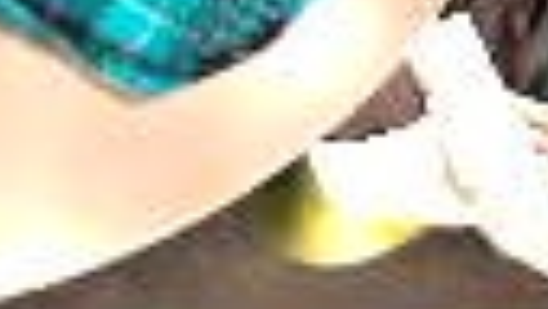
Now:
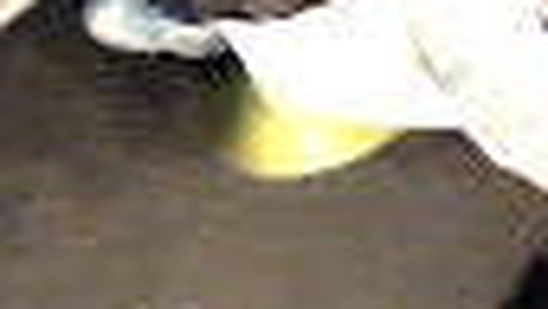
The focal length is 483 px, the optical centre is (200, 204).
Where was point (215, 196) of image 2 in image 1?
[256, 283]
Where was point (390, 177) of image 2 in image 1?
[410, 273]
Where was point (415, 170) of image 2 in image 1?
[433, 267]
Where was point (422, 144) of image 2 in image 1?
[440, 243]
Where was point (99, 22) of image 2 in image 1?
hidden
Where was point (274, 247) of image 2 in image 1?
out of view
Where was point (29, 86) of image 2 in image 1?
hidden
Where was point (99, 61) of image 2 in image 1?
hidden
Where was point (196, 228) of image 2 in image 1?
out of view
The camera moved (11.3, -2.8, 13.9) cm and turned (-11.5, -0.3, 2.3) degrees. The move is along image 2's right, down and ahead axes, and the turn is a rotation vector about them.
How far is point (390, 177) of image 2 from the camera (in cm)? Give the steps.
In image 1: (410, 273)
Lens distortion: too large to triangulate
Depth ≈ 139.4 cm
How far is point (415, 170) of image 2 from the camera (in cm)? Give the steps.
In image 1: (433, 267)
Lens distortion: too large to triangulate
Depth ≈ 143.4 cm
